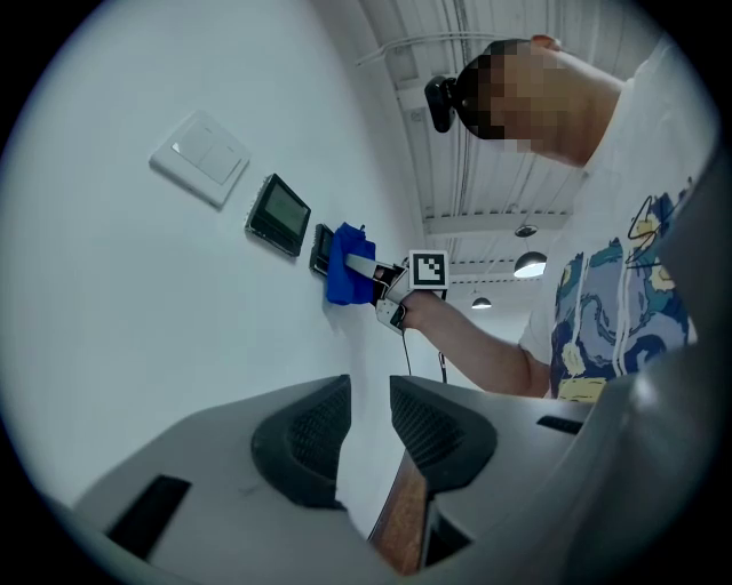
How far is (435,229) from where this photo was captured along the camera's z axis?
5.610 ft

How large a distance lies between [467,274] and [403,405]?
8.972 feet

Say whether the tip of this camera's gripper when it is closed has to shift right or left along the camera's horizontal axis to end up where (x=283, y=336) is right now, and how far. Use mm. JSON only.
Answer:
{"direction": "left", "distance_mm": 120}

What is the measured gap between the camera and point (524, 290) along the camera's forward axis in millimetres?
2446

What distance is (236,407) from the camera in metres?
0.056

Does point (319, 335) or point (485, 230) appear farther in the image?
point (485, 230)

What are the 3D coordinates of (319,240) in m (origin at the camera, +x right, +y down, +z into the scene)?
(-0.081, -0.087, 0.282)

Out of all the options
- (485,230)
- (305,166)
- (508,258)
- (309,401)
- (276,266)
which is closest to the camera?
(309,401)

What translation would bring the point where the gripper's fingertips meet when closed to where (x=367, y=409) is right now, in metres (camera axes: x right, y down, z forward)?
(-0.007, 0.291, 0.333)

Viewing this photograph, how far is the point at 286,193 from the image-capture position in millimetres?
204

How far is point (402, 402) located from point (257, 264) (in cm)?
20.2

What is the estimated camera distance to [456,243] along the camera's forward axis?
6.299ft

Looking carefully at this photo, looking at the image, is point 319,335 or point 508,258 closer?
point 319,335

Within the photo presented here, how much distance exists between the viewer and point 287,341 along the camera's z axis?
0.220m

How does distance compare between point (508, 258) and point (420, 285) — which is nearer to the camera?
point (420, 285)

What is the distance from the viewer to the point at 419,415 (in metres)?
0.076

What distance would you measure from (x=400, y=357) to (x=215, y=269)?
34.63 inches

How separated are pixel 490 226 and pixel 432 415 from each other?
2052 millimetres

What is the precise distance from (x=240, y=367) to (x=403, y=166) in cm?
132.4

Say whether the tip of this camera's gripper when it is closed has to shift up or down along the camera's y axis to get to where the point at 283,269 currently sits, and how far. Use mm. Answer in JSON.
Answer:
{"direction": "up", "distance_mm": 83}

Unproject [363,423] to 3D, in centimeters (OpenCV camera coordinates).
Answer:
(-1.2, 36.6, 40.7)

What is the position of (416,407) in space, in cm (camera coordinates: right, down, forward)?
(2.6, 6.1, 7.8)

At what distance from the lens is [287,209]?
21.0 centimetres

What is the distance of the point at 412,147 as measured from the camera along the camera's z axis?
3.337 feet

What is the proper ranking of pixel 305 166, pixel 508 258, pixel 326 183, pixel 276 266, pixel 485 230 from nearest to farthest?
pixel 276 266
pixel 305 166
pixel 326 183
pixel 485 230
pixel 508 258

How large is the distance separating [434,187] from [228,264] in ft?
5.429

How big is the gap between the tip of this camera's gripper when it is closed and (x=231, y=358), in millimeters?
155
